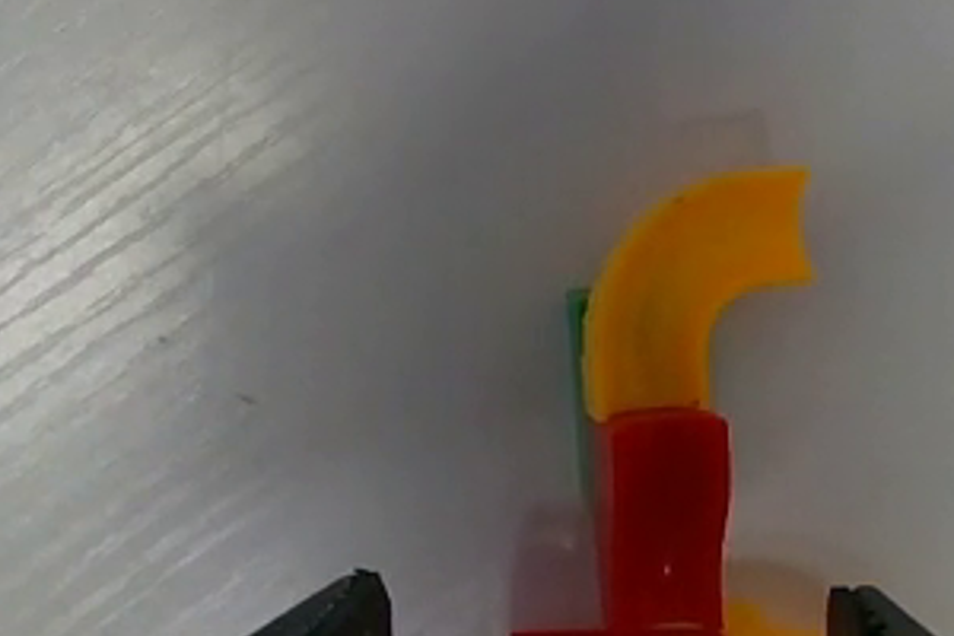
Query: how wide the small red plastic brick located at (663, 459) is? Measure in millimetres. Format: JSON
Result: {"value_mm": 18}
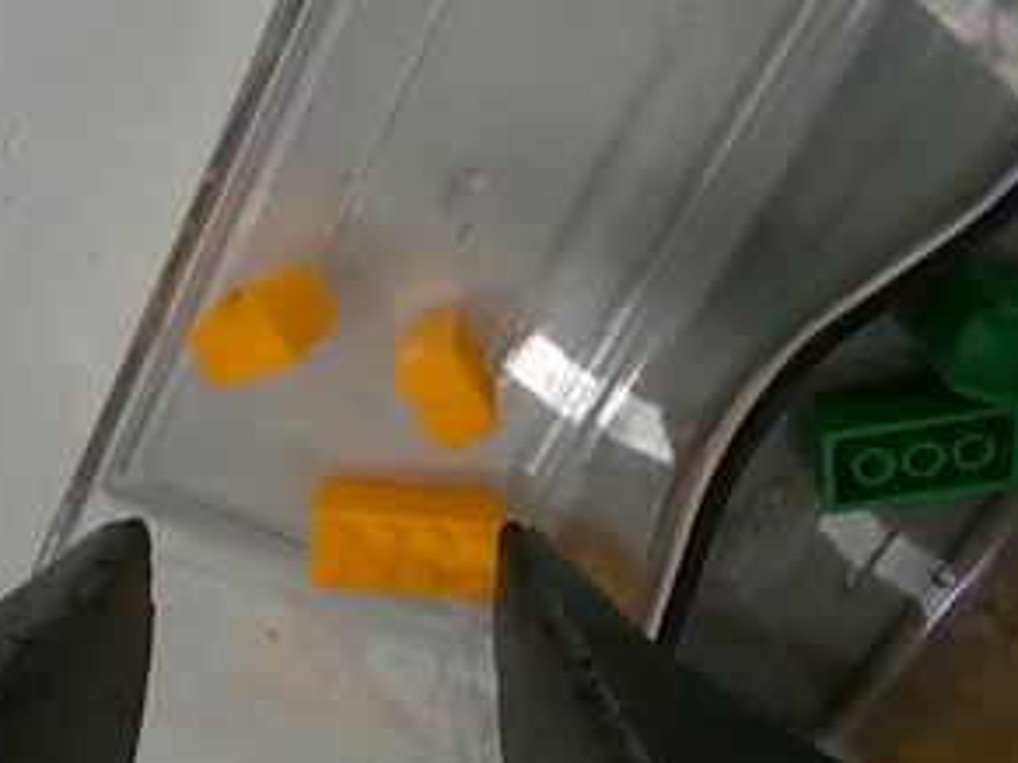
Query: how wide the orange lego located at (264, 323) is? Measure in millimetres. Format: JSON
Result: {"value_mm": 14}
